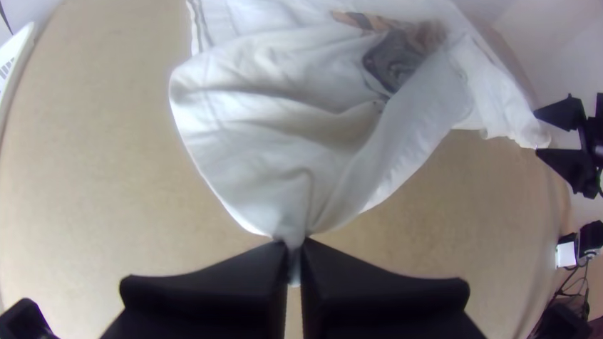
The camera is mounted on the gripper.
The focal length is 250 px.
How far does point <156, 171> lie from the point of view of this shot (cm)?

It's roughly 16.7 centimetres from the lens.

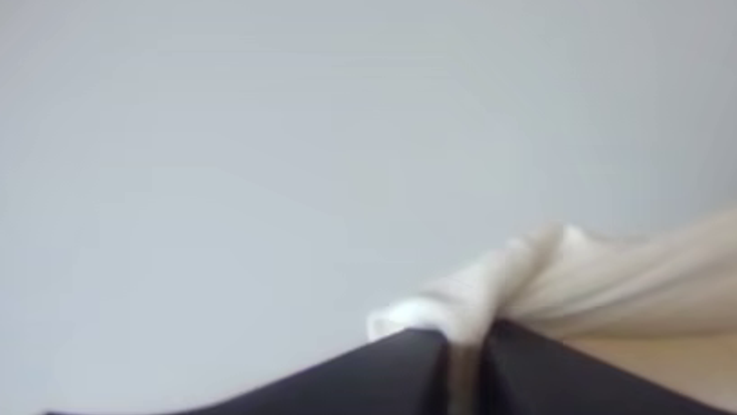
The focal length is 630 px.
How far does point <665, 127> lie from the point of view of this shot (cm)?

It's roughly 73.9 centimetres from the lens.

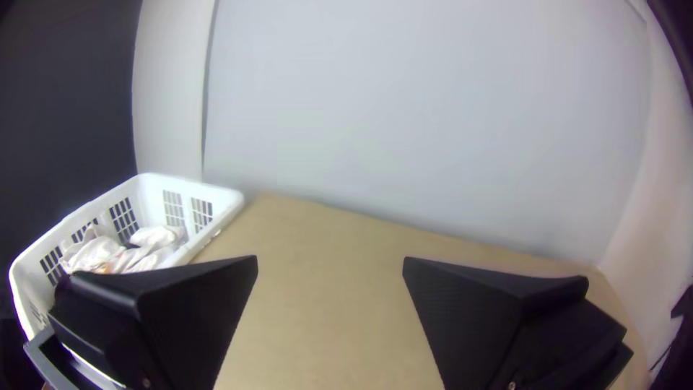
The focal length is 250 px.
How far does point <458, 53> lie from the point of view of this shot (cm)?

It's roughly 52.0 centimetres from the lens.

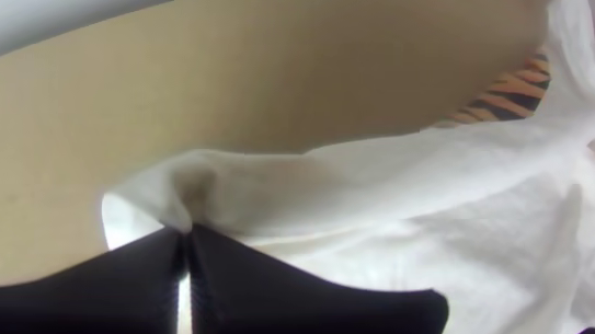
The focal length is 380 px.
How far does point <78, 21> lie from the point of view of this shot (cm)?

It's roughly 51.3 centimetres from the lens.

